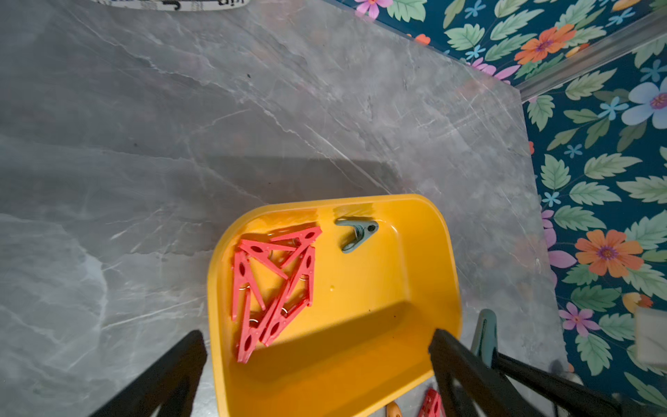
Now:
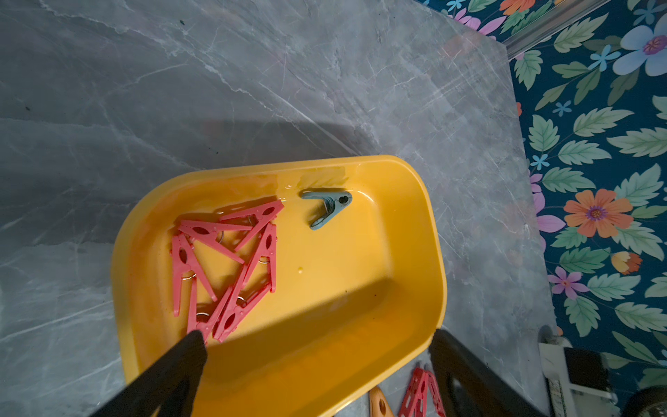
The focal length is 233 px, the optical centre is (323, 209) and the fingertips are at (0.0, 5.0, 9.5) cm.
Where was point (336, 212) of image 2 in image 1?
[364, 238]
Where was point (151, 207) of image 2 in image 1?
[235, 232]
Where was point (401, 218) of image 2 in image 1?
[421, 247]
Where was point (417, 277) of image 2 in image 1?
[433, 302]
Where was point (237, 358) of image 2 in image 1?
[277, 362]
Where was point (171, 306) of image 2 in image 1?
[230, 311]
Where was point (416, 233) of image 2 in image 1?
[435, 263]
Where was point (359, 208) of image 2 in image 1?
[384, 236]
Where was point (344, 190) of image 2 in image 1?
[372, 220]
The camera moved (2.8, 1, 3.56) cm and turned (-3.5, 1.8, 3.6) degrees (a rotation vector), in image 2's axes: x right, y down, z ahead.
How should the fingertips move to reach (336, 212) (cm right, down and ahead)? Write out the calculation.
In image 1: (364, 238)
Lens distortion: small
With the camera's turn undone = (364, 238) rotated by (3.5, -1.8, -3.6) degrees = (358, 221)
Parallax in x = 358 - 336 = 22 px
Pixels from centre = 358 - 323 = 35 px
Depth = (focal length * move right - pixels from centre * move ahead) / parallax = (233 * 2.8 - 35 * 3.56) / 22 = (652.4 - 124.6) / 22 = 527.8 / 22 = 24.0 cm
Right of the camera = (x - centre x) * depth / focal length = (336 - 323) * 24.0 / 233 = 1.3 cm
Down from the camera = (y - centre y) * depth / focal length = (212 - 209) * 24.0 / 233 = 0.3 cm
Offset = (right, down, depth) - fingertips = (1.3, 0.3, 24.0) - (0.0, 5.0, 9.5) = (1.3, -4.7, 14.5) cm
Between the fingers? no
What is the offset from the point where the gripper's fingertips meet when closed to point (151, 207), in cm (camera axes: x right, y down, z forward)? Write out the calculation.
In image 1: (235, 232)
Lens distortion: small
With the camera's turn undone = (235, 232) rotated by (3.5, -1.8, -3.6) degrees = (228, 224)
Parallax in x = 228 - 151 = 77 px
Pixels from centre = 228 - 323 = -95 px
Depth = (focal length * move right - pixels from centre * move ahead) / parallax = (233 * 2.8 - (-95) * 3.56) / 77 = (652.4 - (-338.2)) / 77 = 990.6 / 77 = 12.9 cm
Right of the camera = (x - centre x) * depth / focal length = (151 - 323) * 12.9 / 233 = -9.5 cm
Down from the camera = (y - centre y) * depth / focal length = (207 - 209) * 12.9 / 233 = -0.1 cm
Offset = (right, down, depth) - fingertips = (-9.5, -0.1, 12.9) - (0.0, 5.0, 9.5) = (-9.5, -5.1, 3.4) cm
Between the fingers? no
